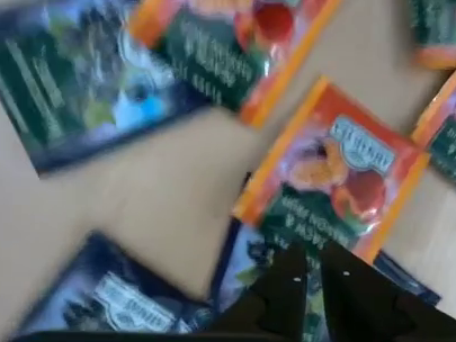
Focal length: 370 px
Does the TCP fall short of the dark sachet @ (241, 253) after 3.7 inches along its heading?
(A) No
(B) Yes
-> (A) No
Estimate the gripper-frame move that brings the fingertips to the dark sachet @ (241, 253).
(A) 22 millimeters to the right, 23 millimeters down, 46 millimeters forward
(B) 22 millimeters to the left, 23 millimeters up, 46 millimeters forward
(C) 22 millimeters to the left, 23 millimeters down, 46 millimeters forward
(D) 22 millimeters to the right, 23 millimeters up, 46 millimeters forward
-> (C) 22 millimeters to the left, 23 millimeters down, 46 millimeters forward
